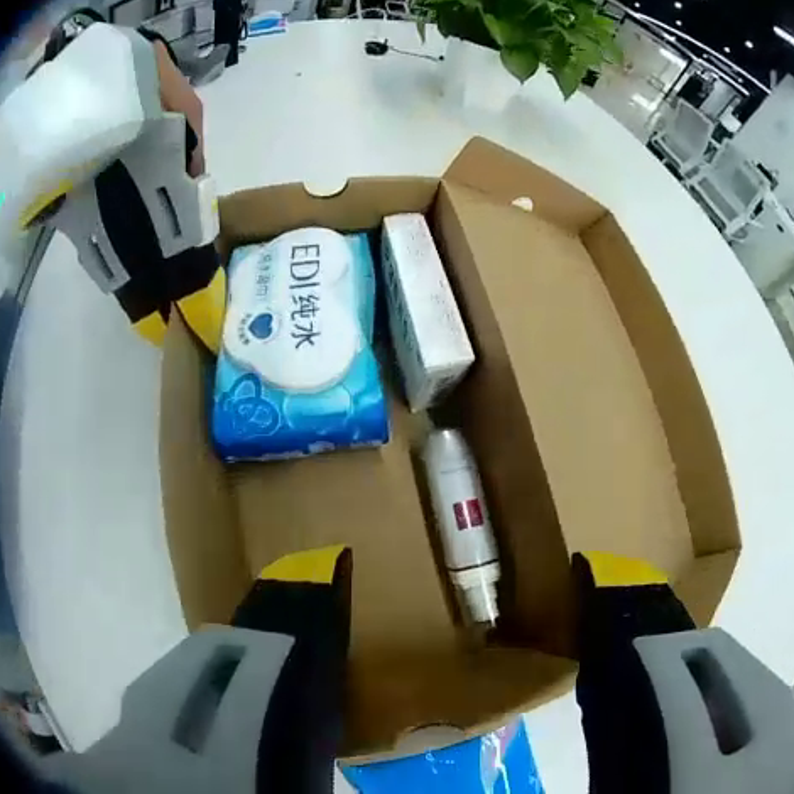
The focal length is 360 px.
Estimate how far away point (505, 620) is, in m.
0.177
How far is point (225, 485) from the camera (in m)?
0.165
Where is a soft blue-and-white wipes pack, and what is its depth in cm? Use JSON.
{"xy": [298, 387], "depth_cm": 15.8}
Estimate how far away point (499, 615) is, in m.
0.177
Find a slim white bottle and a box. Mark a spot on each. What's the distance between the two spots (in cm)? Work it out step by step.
Slim white bottle: pixel (455, 490), depth ≈ 18.9 cm
Box: pixel (580, 409), depth ≈ 17.3 cm
Gap across the image ≈ 7.7 cm
Depth gap = 18.9 − 17.3 = 1.6 cm
Distance = √(gap across the image² + depth gap²) = √(7.7² + 1.6²) = 7.9 cm
